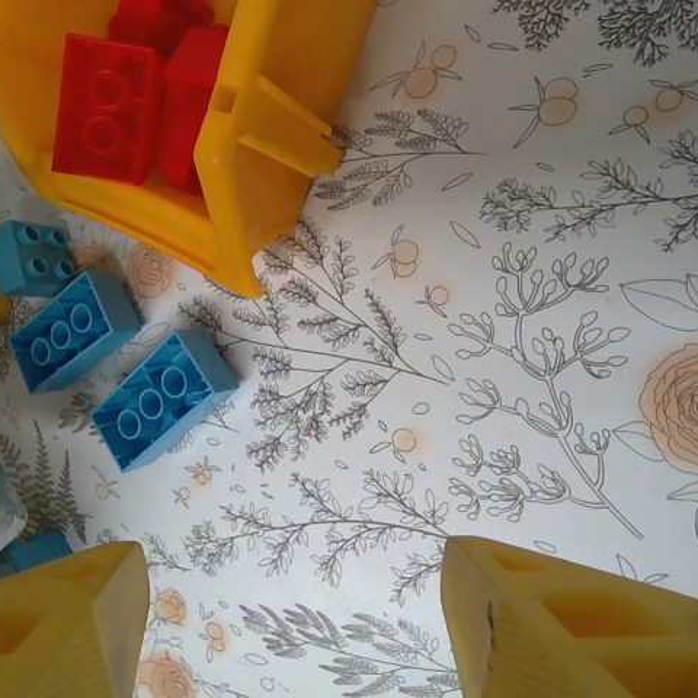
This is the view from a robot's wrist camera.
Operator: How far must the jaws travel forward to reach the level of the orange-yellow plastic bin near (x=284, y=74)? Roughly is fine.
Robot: approximately 11cm
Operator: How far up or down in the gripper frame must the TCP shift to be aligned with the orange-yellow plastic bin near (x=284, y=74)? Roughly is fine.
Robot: 7cm up
